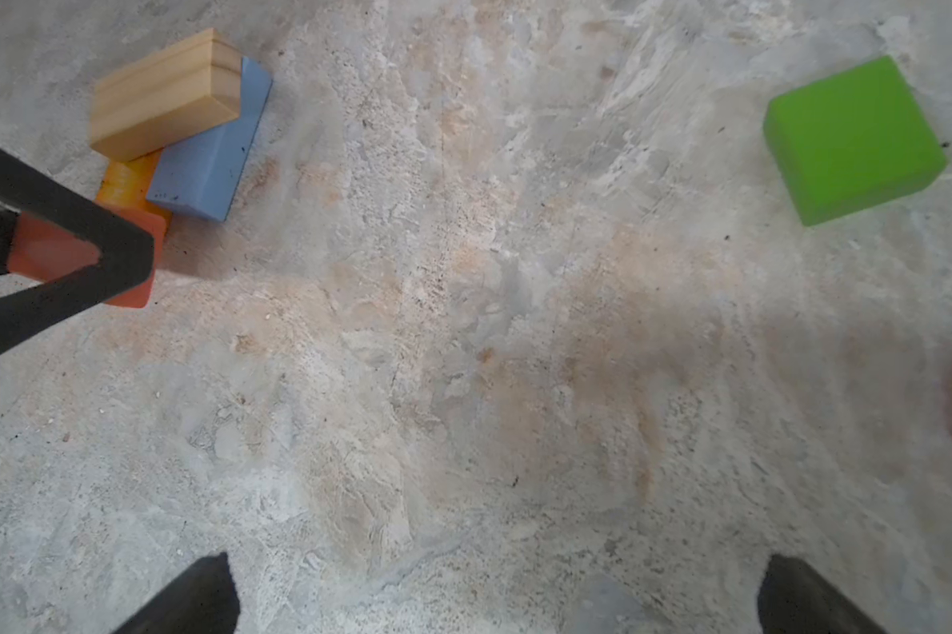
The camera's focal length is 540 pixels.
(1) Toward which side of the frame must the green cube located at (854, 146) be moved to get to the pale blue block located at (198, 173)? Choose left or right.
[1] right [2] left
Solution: [2]
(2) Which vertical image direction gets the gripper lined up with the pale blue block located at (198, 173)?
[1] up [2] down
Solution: [1]
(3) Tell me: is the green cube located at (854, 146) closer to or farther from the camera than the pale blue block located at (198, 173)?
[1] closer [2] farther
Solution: [1]
